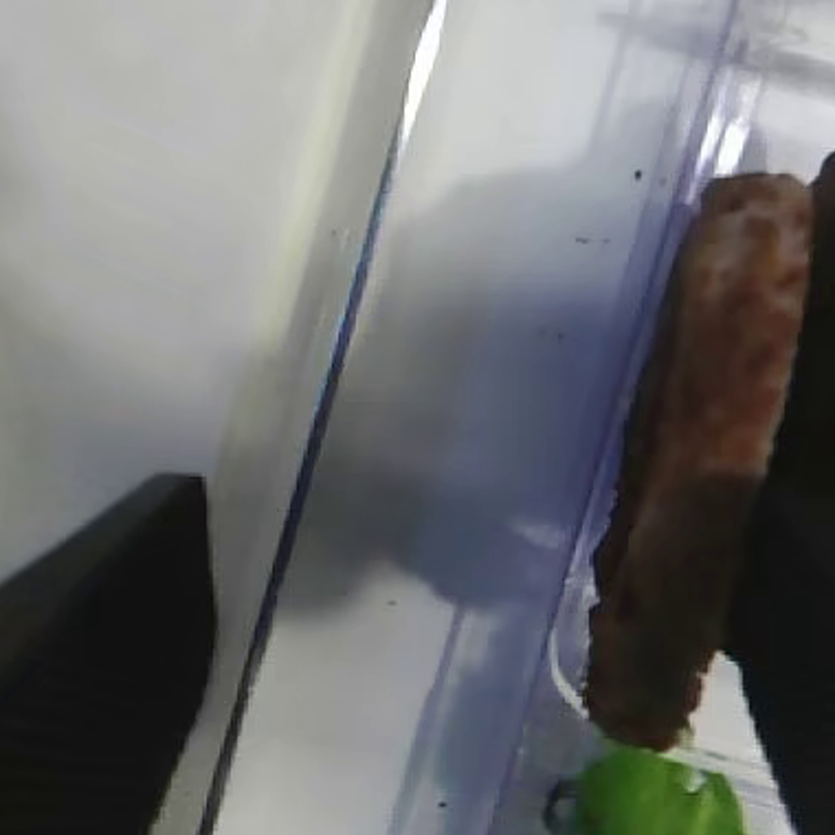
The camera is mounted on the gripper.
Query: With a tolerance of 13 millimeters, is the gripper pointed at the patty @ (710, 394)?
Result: No
